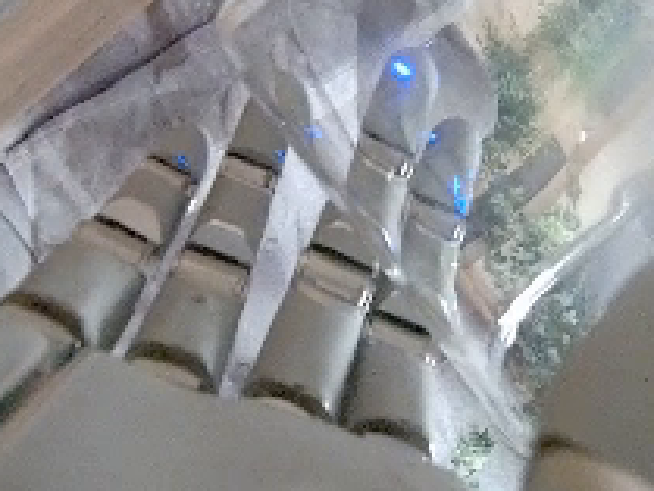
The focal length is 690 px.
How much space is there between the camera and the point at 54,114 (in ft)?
1.816

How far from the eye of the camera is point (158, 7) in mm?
571

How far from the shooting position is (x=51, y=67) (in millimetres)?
477

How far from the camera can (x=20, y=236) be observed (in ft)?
1.802

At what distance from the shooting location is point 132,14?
1.783 feet
